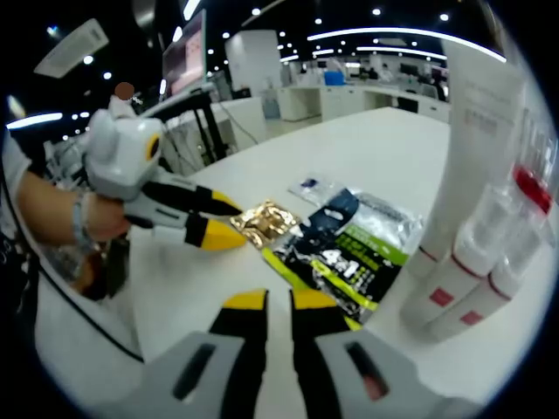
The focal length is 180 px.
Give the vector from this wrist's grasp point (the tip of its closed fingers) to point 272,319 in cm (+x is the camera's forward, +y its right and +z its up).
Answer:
(0.3, -1.7, -3.6)

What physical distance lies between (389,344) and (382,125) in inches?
22.91

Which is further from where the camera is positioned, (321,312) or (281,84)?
(281,84)

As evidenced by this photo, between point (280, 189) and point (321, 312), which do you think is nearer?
point (321, 312)

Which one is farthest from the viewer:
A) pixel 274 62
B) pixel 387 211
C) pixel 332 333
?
pixel 274 62

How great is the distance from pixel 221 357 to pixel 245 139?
6.601ft

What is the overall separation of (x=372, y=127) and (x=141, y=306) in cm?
65.2

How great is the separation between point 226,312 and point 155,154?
161 mm

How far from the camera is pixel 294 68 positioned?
10.384 feet

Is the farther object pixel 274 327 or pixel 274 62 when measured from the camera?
pixel 274 62

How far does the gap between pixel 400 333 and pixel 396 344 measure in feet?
0.034

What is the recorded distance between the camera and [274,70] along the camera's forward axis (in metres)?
3.186

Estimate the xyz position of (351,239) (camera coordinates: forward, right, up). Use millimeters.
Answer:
(175, 73, -32)

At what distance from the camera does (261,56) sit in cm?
295.1

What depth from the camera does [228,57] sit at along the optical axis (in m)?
2.929

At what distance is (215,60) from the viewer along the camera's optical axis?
126.07 inches

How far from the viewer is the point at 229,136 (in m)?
1.848

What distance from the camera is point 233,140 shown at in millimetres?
1828

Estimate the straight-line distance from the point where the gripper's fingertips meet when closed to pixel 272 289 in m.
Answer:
0.035

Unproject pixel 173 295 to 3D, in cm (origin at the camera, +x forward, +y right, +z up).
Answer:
(15.5, -11.4, -9.3)

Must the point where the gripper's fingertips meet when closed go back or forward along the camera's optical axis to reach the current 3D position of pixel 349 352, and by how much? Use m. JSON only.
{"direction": "back", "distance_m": 0.078}

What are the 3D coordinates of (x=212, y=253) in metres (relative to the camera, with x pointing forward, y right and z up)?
(0.196, -0.077, -0.052)

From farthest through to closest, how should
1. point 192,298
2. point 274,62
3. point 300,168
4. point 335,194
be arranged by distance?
point 274,62 → point 300,168 → point 335,194 → point 192,298

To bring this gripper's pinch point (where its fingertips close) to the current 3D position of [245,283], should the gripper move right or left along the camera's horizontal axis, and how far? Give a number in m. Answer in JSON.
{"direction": "left", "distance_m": 0.043}

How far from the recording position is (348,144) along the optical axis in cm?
36.9

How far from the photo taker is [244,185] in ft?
0.976

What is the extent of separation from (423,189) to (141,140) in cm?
35.6
